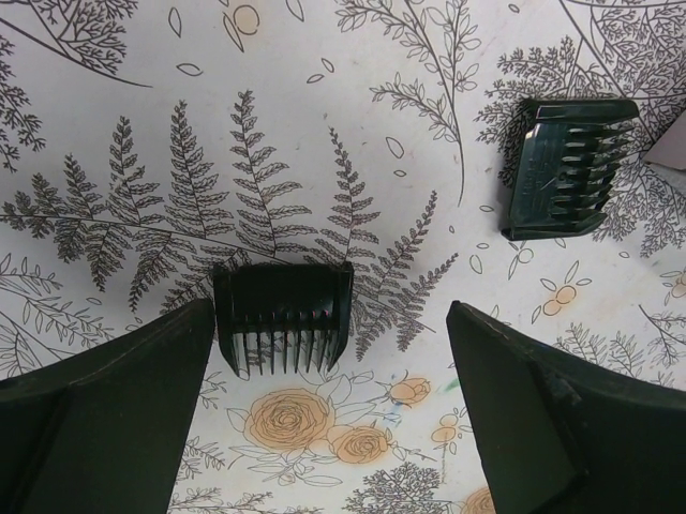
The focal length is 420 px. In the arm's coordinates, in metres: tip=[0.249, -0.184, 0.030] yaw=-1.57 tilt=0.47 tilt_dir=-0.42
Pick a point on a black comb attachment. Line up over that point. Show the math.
Black comb attachment: pixel (282, 313)
Where the gripper would land: (327, 303)
Gap right in the picture ≈ -0.017 m
Gap up in the picture ≈ -0.001 m
Picture right, in the arm's axes = (cos(yaw), sin(yaw)) = (cos(-1.57), sin(-1.57)) = (0.001, -1.000)
Picture up, in the arm's axes = (-sin(yaw), cos(yaw)) = (1.000, 0.001)
Move = gap right × picture right + gap up × picture up = -0.017 × (0.001, -1.000) + (-0.001) × (1.000, 0.001) = (-0.001, 0.017) m
Goal = tip + move = (0.249, -0.184) + (-0.001, 0.017) = (0.248, -0.167) m
Length of the move = √((-0.001)² + 0.017²) = 0.017 m
Lined up before moving (within 0.02 m)? 0.017 < 0.02, so yes
